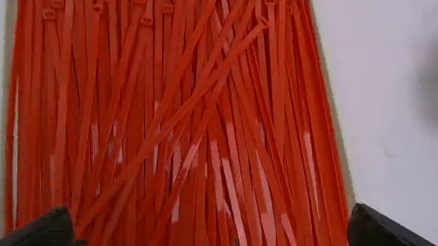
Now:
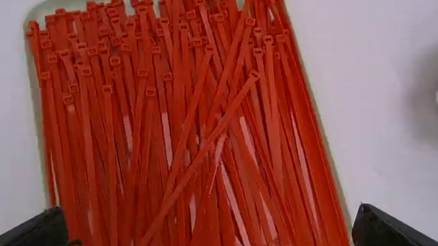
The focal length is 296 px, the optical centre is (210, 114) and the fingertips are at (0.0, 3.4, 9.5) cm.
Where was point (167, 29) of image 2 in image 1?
out of view
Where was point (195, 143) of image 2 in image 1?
[189, 83]
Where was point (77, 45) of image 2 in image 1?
out of view
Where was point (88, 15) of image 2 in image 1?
out of view
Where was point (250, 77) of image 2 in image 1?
[259, 24]
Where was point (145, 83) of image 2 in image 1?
[141, 11]
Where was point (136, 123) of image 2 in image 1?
[125, 51]
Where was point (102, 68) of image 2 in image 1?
out of view
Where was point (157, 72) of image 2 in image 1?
[157, 2]
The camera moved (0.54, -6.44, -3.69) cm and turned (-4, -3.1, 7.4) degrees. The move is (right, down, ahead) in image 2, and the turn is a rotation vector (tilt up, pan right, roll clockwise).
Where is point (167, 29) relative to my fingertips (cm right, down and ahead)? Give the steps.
In image 1: out of view, so can't triangulate
Estimated depth ≈ 28.1 cm
Right of the camera ≈ -4.0 cm
Down from the camera ≈ -8.2 cm
From the fingertips = (right, down, depth) - fingertips = (-4.0, -8.2, 28.1) - (0.0, 3.4, 9.5) = (-4.0, -11.6, 18.6) cm
Between the fingers? no
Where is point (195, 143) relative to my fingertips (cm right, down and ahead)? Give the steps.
In image 1: (189, 83)
Lens distortion: small
With the camera's turn undone = (189, 83) rotated by (4, 3.1, -7.4) degrees = (200, 64)
Parallax in y = 64 - 143 = -79 px
Pixels from centre = 64 - 114 = -50 px
Depth = (focal length × move down - pixels from centre × move ahead) / parallax = (296 × (-6.44) - (-50) × (-3.69)) / (-79) = (-1906.24 - 184.5) / (-79) = -2090.74 / (-79) = 26.5 cm
Right of the camera = (x - centre x) × depth / focal length = (195 - 210) × 26.5 / 296 = -1.3 cm
Down from the camera = (y - centre y) × depth / focal length = (143 - 114) × 26.5 / 296 = 2.6 cm
From the fingertips = (right, down, depth) - fingertips = (-1.3, 2.6, 26.5) - (0.0, 3.4, 9.5) = (-1.3, -0.8, 17.0) cm
Between the fingers? no
